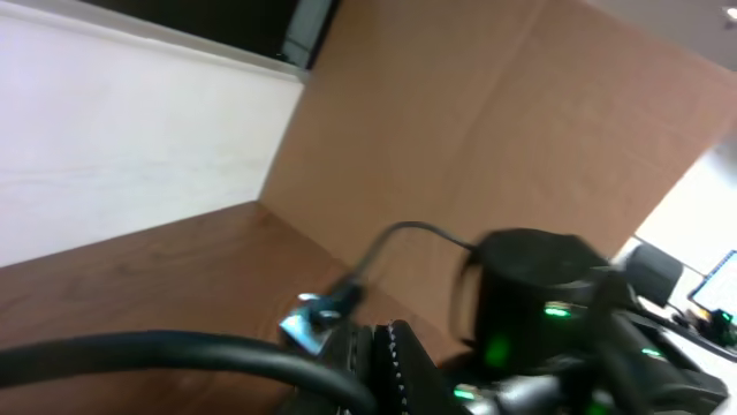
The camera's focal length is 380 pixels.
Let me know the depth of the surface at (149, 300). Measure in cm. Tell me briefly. The surface at (149, 300) appears at a camera distance of 60.4cm.
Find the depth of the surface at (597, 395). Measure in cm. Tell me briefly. The surface at (597, 395) has a depth from the camera of 20.1cm.
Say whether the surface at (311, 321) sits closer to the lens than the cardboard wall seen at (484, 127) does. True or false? true
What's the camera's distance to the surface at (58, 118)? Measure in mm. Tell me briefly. The distance from the camera to the surface at (58, 118) is 486mm.
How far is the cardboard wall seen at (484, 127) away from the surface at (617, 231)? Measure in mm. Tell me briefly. The Euclidean distance from the cardboard wall seen at (484, 127) to the surface at (617, 231) measures 346mm.
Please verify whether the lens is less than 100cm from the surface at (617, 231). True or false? true
